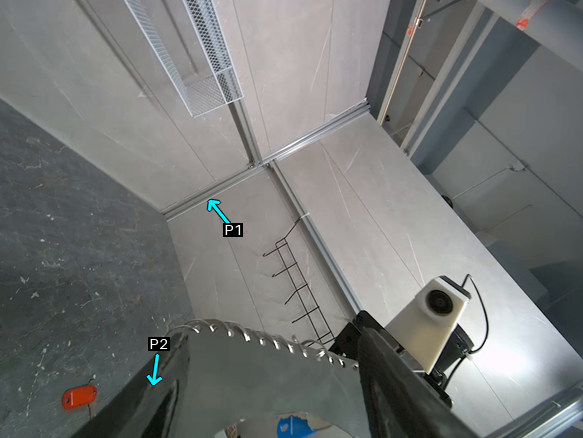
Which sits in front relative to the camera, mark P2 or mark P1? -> mark P2
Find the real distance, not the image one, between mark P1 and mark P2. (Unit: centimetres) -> 96.8
